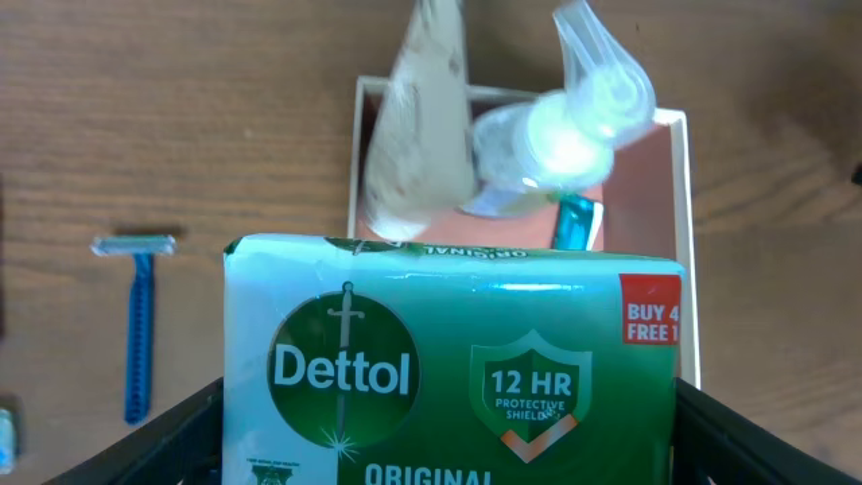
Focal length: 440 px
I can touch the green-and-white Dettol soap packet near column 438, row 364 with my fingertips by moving zero centimetres to the right, two centimetres up and one centimetre back.
